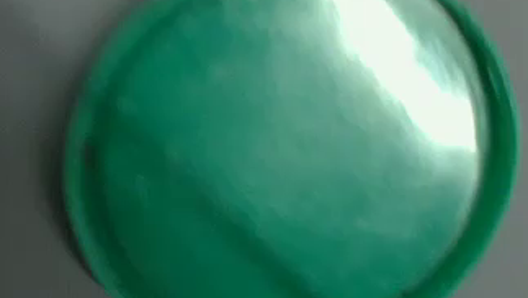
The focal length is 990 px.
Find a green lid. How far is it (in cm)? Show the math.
Location: (291, 149)
Edges: (71, 126), (516, 165)
Size in the image = √((516 - 71)² + (165 - 126)²) = 447 px
Physical size ≈ 8.9 cm
Depth = focal length · physical size / size in the image = 990 · 8.9 / 447 = 19.7 cm
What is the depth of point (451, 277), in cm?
20.7
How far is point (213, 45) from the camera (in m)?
0.188
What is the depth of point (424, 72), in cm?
19.4
